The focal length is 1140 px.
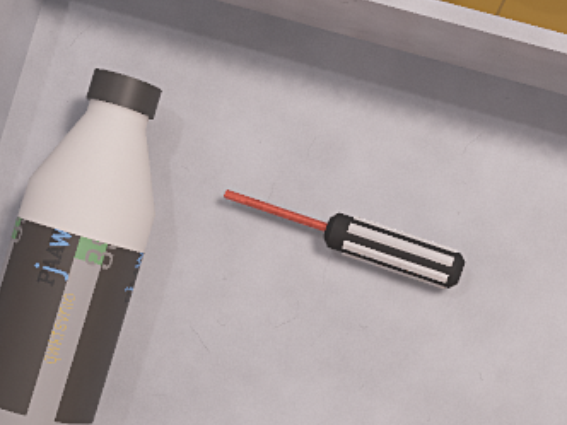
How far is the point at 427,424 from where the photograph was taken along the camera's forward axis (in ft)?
1.628

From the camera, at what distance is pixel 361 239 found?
1.612 feet

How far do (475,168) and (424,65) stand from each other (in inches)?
2.04

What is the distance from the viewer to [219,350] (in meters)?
0.513

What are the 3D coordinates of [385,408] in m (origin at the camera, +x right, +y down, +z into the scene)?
(0.045, 0.087, 0.500)

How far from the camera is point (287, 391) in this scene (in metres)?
0.507

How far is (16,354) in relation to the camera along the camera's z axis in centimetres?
47.0

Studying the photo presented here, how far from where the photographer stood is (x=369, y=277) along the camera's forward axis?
0.506 m

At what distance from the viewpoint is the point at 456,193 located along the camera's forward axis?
50.4 cm

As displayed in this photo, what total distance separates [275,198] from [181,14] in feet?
0.315

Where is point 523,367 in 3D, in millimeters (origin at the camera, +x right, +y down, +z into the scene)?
(105, 68, 492)

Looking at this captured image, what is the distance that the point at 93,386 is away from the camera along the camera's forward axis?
484 mm
